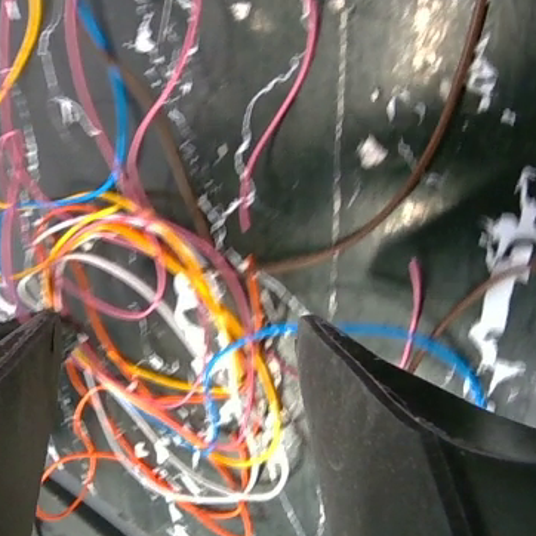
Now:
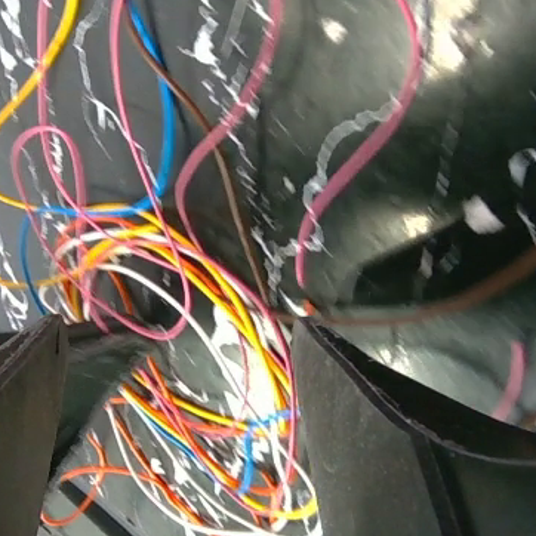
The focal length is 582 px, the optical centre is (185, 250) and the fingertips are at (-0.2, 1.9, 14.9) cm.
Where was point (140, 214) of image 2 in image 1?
[103, 196]
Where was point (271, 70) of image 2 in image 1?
[198, 51]
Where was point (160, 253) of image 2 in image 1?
[125, 235]
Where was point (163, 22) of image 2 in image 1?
[111, 21]
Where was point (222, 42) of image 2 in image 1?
[157, 32]
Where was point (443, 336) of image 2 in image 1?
[358, 265]
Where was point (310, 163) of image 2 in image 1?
[237, 129]
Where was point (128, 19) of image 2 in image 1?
[79, 21]
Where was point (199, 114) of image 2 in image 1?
[145, 98]
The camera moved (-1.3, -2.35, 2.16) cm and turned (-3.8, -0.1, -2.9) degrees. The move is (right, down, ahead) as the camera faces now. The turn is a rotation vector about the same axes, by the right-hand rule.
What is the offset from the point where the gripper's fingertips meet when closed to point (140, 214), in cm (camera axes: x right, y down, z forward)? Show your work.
Match in image 1: (103, 196)
Lens distortion: small
Without the rotation = (103, 196) rotated by (3.8, 0.1, 2.9) degrees = (107, 153)
Shift in y = 153 − 214 = -61 px
Pixels from centre = 153 − 250 = -97 px
Depth = (focal length × move down − pixels from centre × move ahead) ÷ shift = (582 × (-2.35) − (-97) × 2.16) ÷ (-61) = (-1367.7 − (-209.52)) ÷ (-61) = -1158.18 ÷ (-61) = 19.0 cm
Right of the camera = (x − centre x) × depth ÷ focal length = (140 − 185) × 19.0 ÷ 582 = -1.5 cm
Down from the camera = (y − centre y) × depth ÷ focal length = (214 − 250) × 19.0 ÷ 582 = -1.2 cm
From the fingertips = (right, down, depth) − fingertips = (-1.5, -1.2, 19.0) − (-0.2, 1.9, 14.9) = (-1.3, -3.1, 4.1) cm
Is that point where the fingertips would close? no
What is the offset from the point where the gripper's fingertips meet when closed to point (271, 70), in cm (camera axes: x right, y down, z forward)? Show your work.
Match in image 1: (198, 51)
Lens distortion: small
Without the rotation = (198, 51) rotated by (3.8, 0.1, 2.9) degrees = (211, 8)
Shift in y = 8 − 70 = -62 px
Pixels from centre = 8 − 250 = -242 px
Depth = (focal length × move down − pixels from centre × move ahead) ÷ shift = (582 × (-2.35) − (-242) × 2.16) ÷ (-62) = (-1367.7 − (-522.72)) ÷ (-62) = -844.98 ÷ (-62) = 13.6 cm
Right of the camera = (x − centre x) × depth ÷ focal length = (271 − 185) × 13.6 ÷ 582 = 2.0 cm
Down from the camera = (y − centre y) × depth ÷ focal length = (70 − 250) × 13.6 ÷ 582 = -4.2 cm
From the fingertips = (right, down, depth) − fingertips = (2.0, -4.2, 13.6) − (-0.2, 1.9, 14.9) = (2.2, -6.1, -1.3) cm
Is that point where the fingertips would close? no
